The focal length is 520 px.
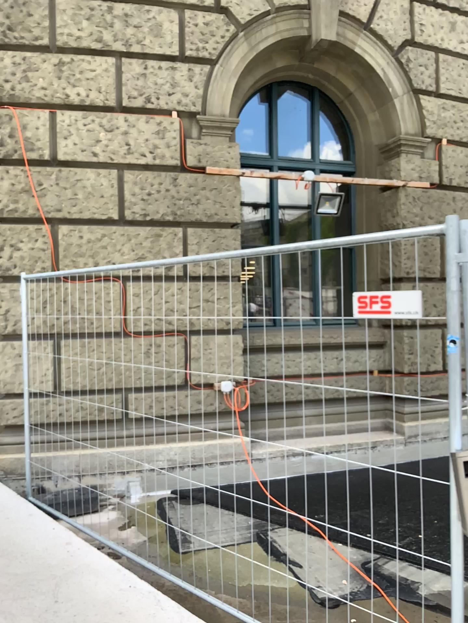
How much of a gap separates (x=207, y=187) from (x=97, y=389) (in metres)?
2.11

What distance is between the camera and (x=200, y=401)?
4879 mm

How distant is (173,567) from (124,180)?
3215 mm

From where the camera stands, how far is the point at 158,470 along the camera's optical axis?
4.75 m

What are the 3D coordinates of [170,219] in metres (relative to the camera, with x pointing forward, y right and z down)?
(4.83, -0.59, -0.84)

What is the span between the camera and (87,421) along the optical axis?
469 centimetres

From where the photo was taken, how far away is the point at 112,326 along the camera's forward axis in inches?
184

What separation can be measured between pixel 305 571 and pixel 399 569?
0.58 m

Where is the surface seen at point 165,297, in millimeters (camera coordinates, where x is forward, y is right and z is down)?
(4734, -627, -116)

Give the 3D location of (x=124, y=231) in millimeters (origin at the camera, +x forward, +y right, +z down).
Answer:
(4734, -1002, -712)

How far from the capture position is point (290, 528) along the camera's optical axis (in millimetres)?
3875

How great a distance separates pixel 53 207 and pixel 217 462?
8.97 ft

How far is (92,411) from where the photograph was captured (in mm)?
4711

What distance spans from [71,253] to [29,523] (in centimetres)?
225

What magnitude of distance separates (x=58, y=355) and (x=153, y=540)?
5.94ft

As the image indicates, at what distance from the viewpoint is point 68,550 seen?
3174 millimetres

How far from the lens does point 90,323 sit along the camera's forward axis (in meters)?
4.65

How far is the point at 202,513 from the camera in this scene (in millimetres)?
4129
